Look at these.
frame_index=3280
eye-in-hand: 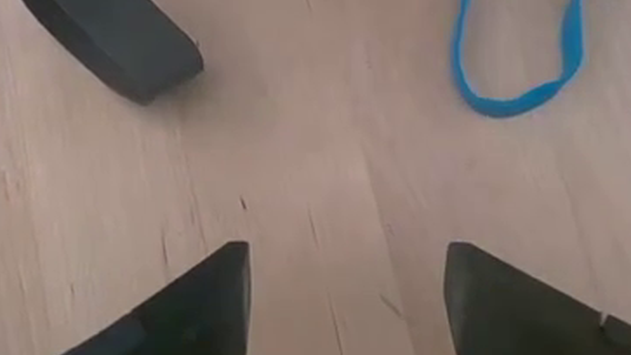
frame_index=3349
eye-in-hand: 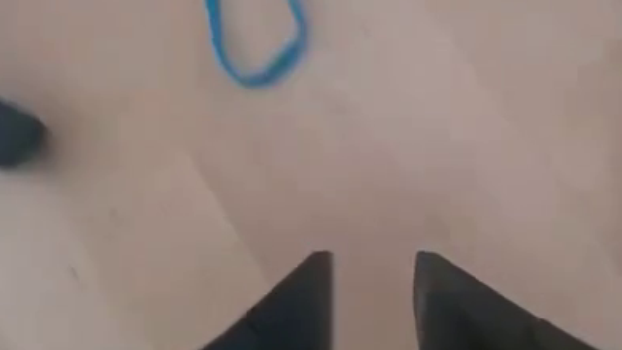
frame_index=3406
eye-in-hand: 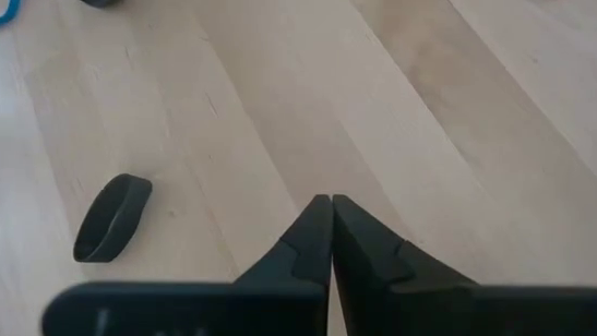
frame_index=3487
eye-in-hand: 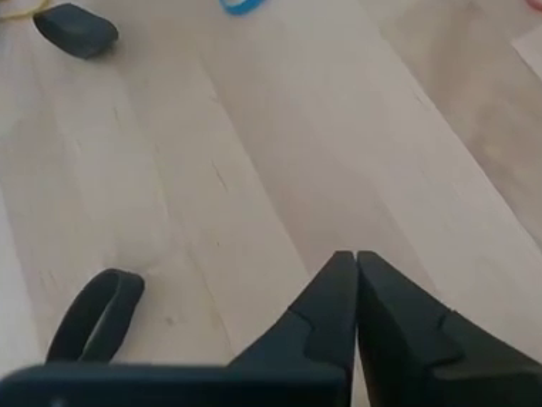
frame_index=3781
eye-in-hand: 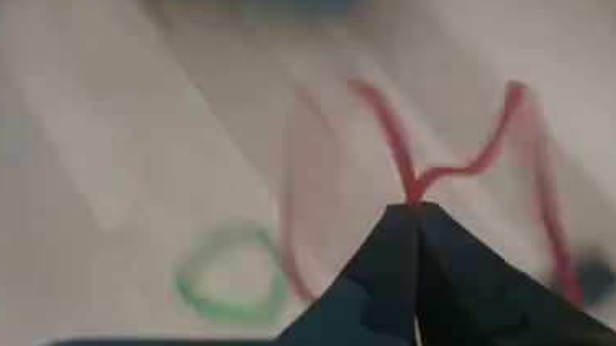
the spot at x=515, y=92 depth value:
28.3cm
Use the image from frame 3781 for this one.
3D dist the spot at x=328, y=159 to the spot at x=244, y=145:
5.0cm
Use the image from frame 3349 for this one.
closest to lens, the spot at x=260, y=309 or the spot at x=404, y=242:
the spot at x=260, y=309
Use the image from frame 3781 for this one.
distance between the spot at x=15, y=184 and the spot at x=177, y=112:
11.1cm
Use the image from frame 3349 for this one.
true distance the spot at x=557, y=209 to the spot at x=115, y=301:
14.8cm
